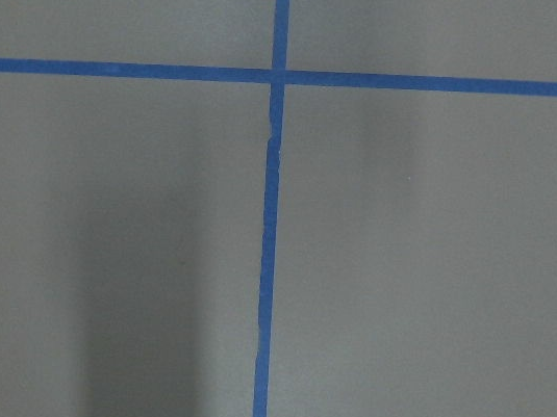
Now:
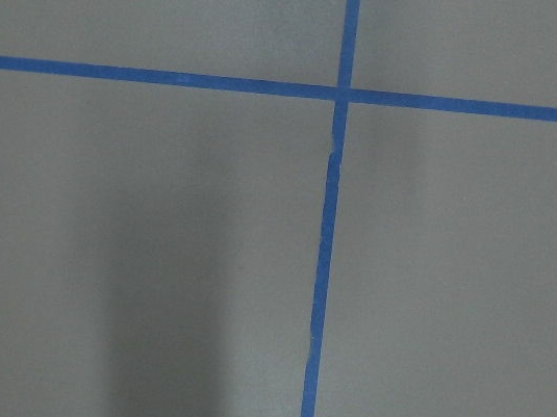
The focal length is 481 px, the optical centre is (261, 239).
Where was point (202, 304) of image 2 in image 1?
[145, 301]
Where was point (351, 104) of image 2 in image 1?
[287, 86]
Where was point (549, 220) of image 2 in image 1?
[498, 197]
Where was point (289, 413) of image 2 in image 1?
[241, 409]
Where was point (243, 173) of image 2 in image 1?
[179, 163]
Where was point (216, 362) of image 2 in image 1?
[162, 361]
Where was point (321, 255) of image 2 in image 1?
[265, 245]
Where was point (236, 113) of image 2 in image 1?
[169, 102]
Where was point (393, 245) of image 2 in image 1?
[338, 231]
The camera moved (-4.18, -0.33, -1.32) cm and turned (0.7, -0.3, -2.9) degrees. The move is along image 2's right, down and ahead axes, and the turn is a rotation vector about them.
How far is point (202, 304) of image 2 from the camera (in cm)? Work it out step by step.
Match in image 1: (145, 301)
Lens distortion: small
Without the rotation = (145, 301) rotated by (-0.7, 0.3, 2.9) degrees = (144, 301)
Parallax in x = 144 − 202 = -58 px
Pixels from centre = 144 − 261 = -117 px
Depth = (focal length × move right − pixels from centre × move ahead) ÷ parallax = (481 × (-4.18) − (-117) × (-1.32)) ÷ (-58) = (-2010.58 − 154.44) ÷ (-58) = -2165.02 ÷ (-58) = 37.3 cm
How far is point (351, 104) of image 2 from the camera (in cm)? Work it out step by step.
Match in image 1: (287, 86)
Lens distortion: small
Without the rotation = (287, 86) rotated by (-0.7, 0.3, 2.9) degrees = (297, 94)
Parallax in x = 297 − 351 = -54 px
Pixels from centre = 297 − 261 = 36 px
Depth = (focal length × move right − pixels from centre × move ahead) ÷ parallax = (481 × (-4.18) − 36 × (-1.32)) ÷ (-54) = (-2010.58 − (-47.52)) ÷ (-54) = -1963.06 ÷ (-54) = 36.4 cm
